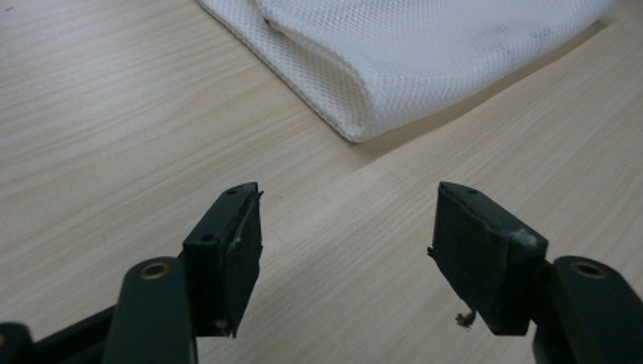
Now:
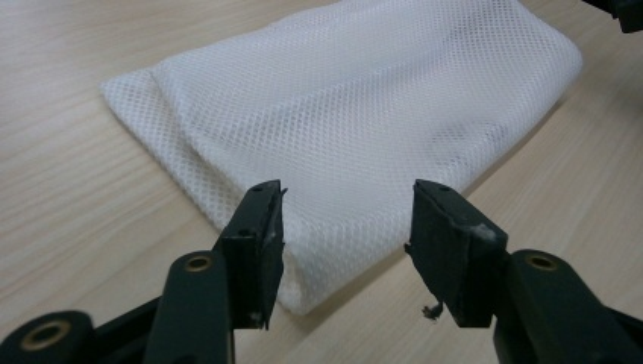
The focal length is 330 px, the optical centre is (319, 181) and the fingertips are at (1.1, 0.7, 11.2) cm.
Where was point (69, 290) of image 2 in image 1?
[179, 115]
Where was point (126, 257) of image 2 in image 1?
[219, 100]
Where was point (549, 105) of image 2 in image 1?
[594, 18]
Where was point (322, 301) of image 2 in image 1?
[380, 133]
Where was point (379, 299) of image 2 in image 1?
[427, 148]
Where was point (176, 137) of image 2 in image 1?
[256, 16]
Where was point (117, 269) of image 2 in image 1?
[212, 107]
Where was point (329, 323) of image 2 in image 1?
[384, 159]
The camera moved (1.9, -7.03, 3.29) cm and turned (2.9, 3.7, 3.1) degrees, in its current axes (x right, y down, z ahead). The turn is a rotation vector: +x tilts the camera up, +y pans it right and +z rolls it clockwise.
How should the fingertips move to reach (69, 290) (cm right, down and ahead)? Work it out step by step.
Match in image 1: (179, 115)
Lens distortion: small
Corrected for the turn = (179, 115) rotated by (-2.9, -3.7, -3.1) degrees = (151, 139)
Disparity in y = 139 - 290 = -151 px
Pixels from centre = 139 - 181 = -42 px
Depth = (focal length × move down - pixels from centre × move ahead) / disparity = (330 × (-7.03) - (-42) × 3.29) / (-151) = (-2319.9 - (-138.18)) / (-151) = -2181.72 / (-151) = 14.4 cm
Right of the camera ≈ -11.1 cm
Down from the camera ≈ 4.8 cm
From the fingertips = (right, down, depth) - fingertips = (-11.1, 4.8, 14.4) - (1.1, 0.7, 11.2) = (-12.2, 4.1, 3.2) cm
Between the fingers? no
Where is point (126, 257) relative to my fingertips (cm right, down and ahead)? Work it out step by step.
Match in image 1: (219, 100)
Lens distortion: small
Corrected for the turn = (219, 100) rotated by (-2.9, -3.7, -3.1) degrees = (193, 122)
Disparity in y = 122 - 257 = -135 px
Pixels from centre = 122 - 181 = -59 px
Depth = (focal length × move down - pixels from centre × move ahead) / disparity = (330 × (-7.03) - (-59) × 3.29) / (-135) = (-2319.9 - (-194.11)) / (-135) = -2125.79 / (-135) = 15.7 cm
Right of the camera ≈ -9.3 cm
Down from the camera ≈ 3.7 cm
From the fingertips = (right, down, depth) - fingertips = (-9.3, 3.7, 15.7) - (1.1, 0.7, 11.2) = (-10.4, 3.0, 4.5) cm
Between the fingers? no
